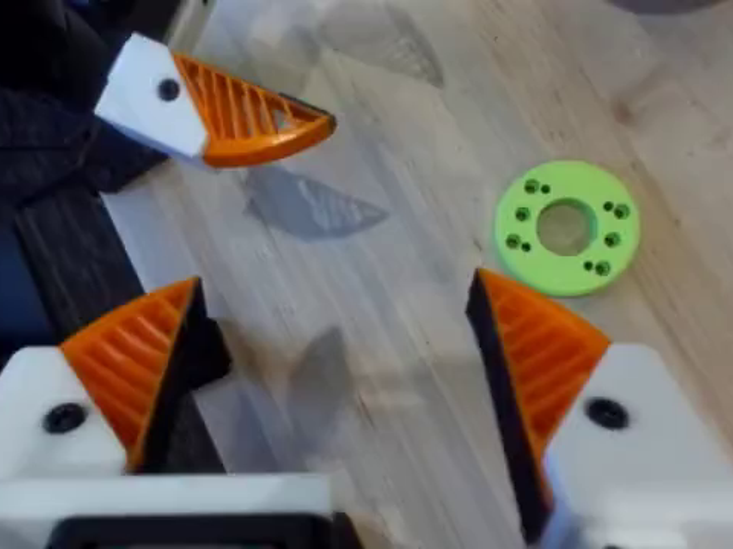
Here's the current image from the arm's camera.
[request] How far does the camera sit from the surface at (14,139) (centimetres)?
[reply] 140.4 centimetres
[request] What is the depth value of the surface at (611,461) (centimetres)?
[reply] 11.1 centimetres
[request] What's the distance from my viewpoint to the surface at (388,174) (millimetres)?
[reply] 408 millimetres
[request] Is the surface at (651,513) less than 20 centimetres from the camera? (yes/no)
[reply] Yes
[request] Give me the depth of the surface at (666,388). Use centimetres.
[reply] 13.0 centimetres
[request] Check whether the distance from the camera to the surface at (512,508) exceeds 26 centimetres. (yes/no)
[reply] Yes
